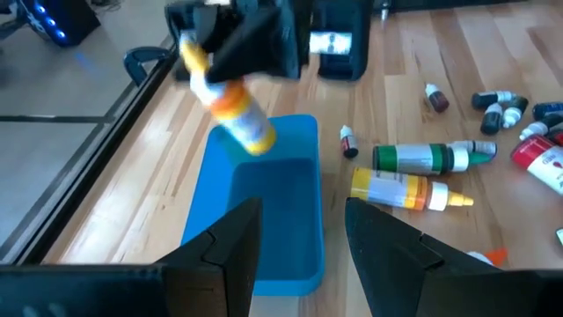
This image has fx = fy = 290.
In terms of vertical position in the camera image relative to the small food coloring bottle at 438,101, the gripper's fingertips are further down.
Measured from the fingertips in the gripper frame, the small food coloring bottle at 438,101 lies 19.3 centimetres to the right, 0.1 centimetres up and 28.1 centimetres forward.
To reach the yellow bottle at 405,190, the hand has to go right.
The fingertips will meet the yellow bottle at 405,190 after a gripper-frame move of 11.2 centimetres to the right, 7.0 centimetres down and 16.1 centimetres forward.
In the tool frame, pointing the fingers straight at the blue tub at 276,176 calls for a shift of 1.9 centimetres to the left and 8.5 centimetres down.
